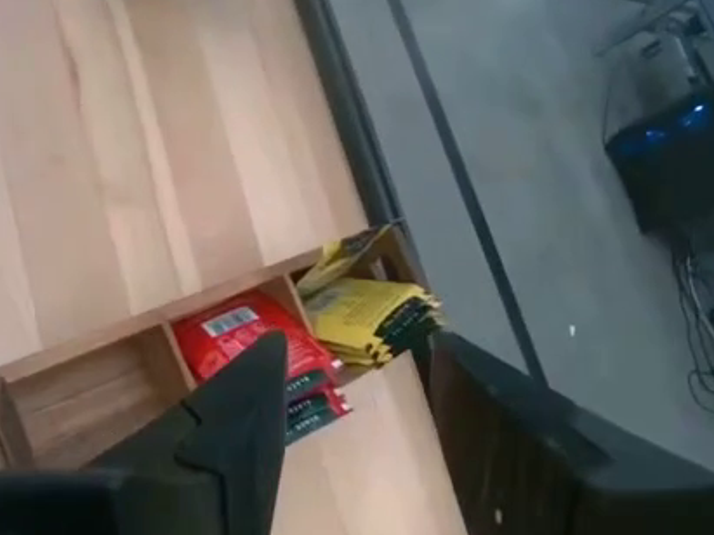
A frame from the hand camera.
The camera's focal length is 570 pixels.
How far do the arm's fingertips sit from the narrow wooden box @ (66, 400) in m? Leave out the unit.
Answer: 0.22
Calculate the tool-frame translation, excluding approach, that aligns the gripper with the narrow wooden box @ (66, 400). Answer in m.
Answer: 0.13 left; 0.10 down
